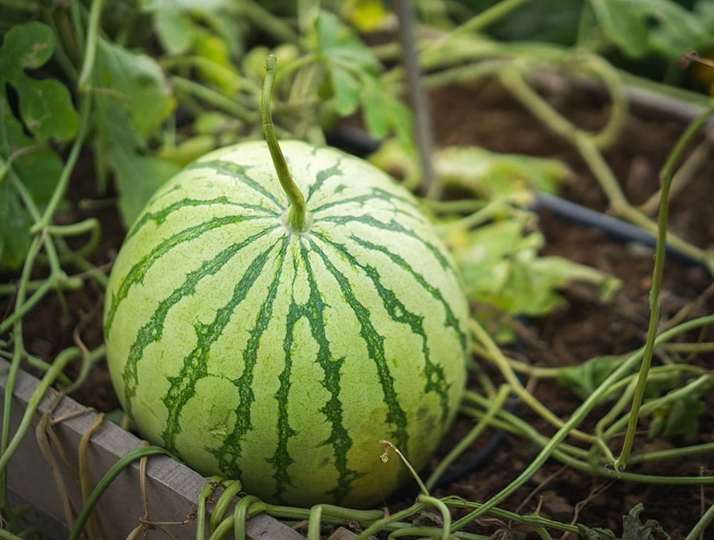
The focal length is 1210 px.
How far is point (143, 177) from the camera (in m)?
0.921
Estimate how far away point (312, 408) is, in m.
0.731
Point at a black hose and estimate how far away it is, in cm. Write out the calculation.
Position in the image: (607, 225)
Endpoints: (537, 197), (700, 262)
Apparent size = sqrt((700 - 537)^2 + (262 - 197)^2) = 175 px
Actual size: about 16.1 cm
Distance = focal length * actual size / apparent size = 1210 * 16.1 / 175 = 111.3 cm
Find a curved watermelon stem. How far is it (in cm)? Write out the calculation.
Position in the image: (278, 156)
Endpoints: (268, 56), (298, 231)
Apparent size = sqrt((298 - 268)^2 + (231 - 56)^2) = 178 px
Actual size: about 10.5 cm
Distance = focal length * actual size / apparent size = 1210 * 10.5 / 178 = 71.4 cm
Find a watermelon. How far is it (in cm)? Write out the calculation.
Position in the image: (288, 322)
Endpoints: (158, 192), (424, 462)
Apparent size = sqrt((424 - 158)^2 + (462 - 192)^2) = 379 px
Actual size: about 23.6 cm
Distance = focal length * actual size / apparent size = 1210 * 23.6 / 379 = 75.3 cm
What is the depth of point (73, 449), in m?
0.789
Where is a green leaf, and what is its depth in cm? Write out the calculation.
Position in the image: (131, 124)
Endpoints: (124, 49), (132, 221)
Apparent size = sqrt((132 - 124)^2 + (221 - 49)^2) = 172 px
Actual size: about 13.0 cm
Distance = focal length * actual size / apparent size = 1210 * 13.0 / 172 = 91.5 cm
